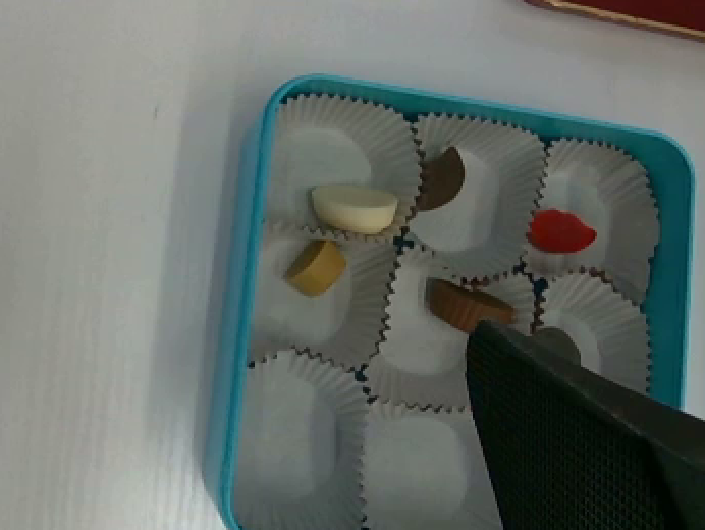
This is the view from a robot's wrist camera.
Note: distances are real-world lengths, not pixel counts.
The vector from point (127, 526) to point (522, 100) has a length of 265 mm.
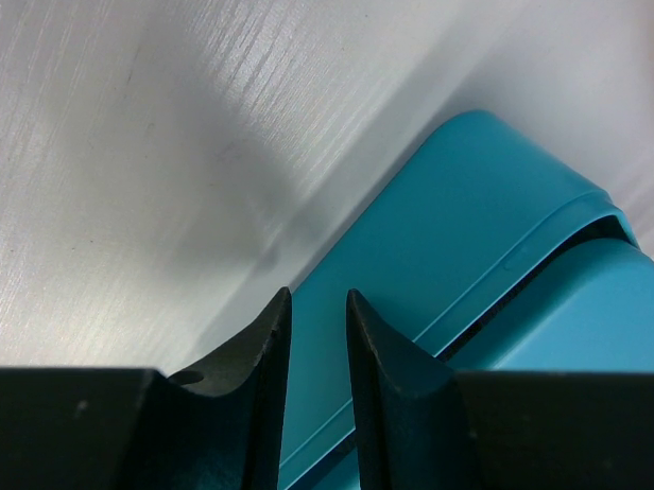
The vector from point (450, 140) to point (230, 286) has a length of 94 mm.
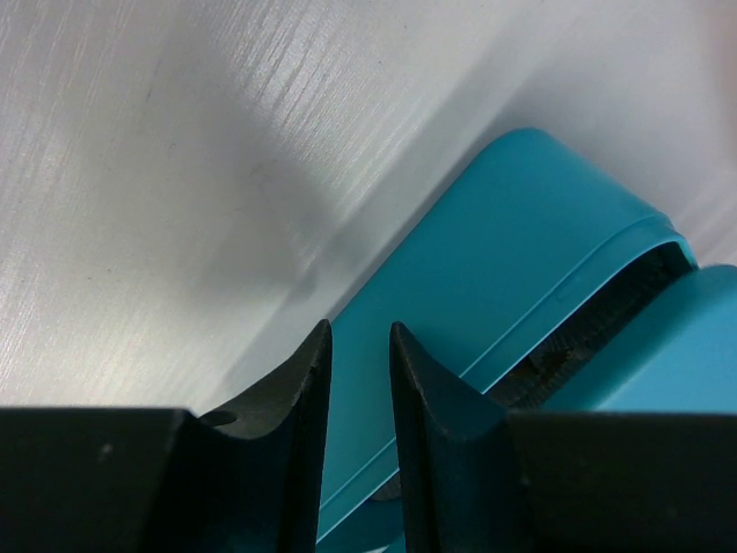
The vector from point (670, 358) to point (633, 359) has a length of 11 mm.
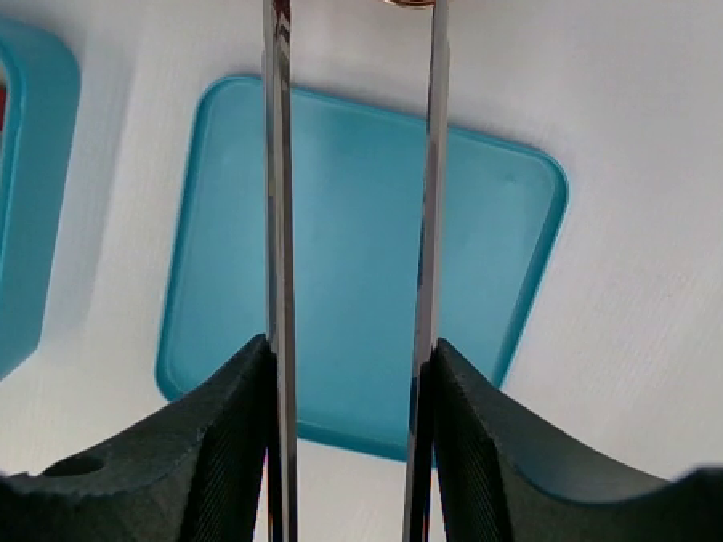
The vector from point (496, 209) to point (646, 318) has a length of 105 mm.
